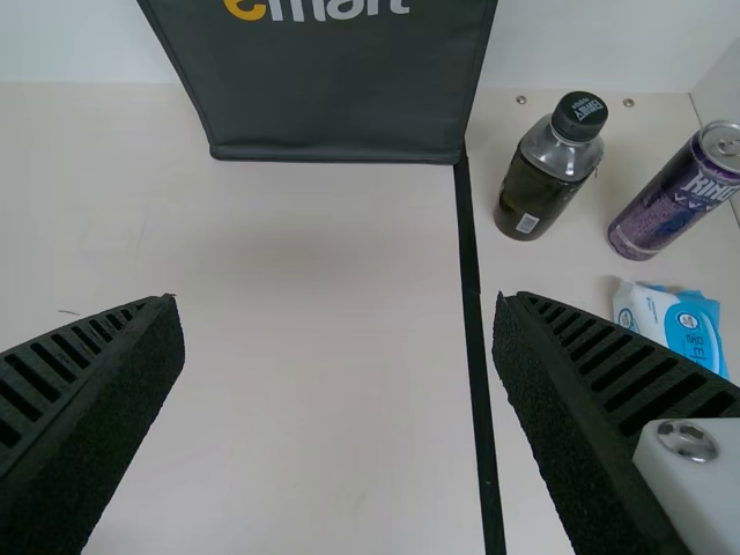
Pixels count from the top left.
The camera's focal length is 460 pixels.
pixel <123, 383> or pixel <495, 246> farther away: pixel <495, 246>
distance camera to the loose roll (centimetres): not visible
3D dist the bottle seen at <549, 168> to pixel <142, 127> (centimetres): 48
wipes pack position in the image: <671, 325>
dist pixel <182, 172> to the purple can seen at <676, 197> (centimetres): 52
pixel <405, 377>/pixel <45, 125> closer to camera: pixel <405, 377>
